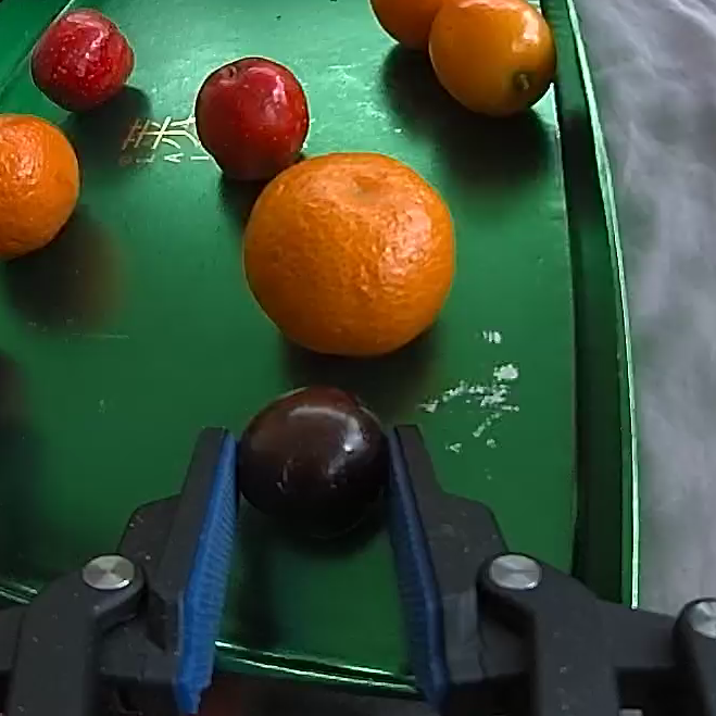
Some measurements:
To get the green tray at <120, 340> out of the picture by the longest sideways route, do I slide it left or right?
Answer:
Right.
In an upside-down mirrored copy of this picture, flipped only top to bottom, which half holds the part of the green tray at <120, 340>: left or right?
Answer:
Left.
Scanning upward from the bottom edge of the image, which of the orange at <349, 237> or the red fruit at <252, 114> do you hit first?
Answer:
The orange.
